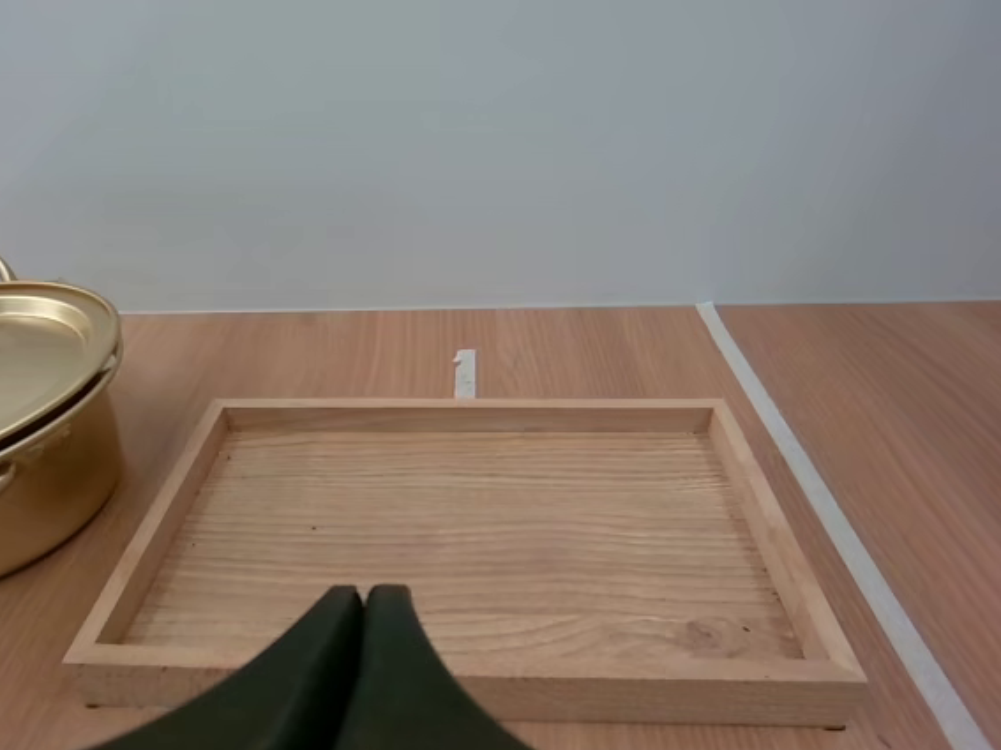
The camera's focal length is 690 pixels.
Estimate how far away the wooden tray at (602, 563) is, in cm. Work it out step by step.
Physical size: about 26.1 cm
Opposite edges: (126, 551), (807, 563)
Size in pixels = sqrt((807 - 126)^2 + (563 - 551)^2) = 681 px
Depth = focal length * physical size / size in pixels = 690 * 26.1 / 681 = 26.4 cm
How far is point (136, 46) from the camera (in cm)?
39.0
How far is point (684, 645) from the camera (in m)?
0.243
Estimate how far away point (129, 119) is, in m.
0.414
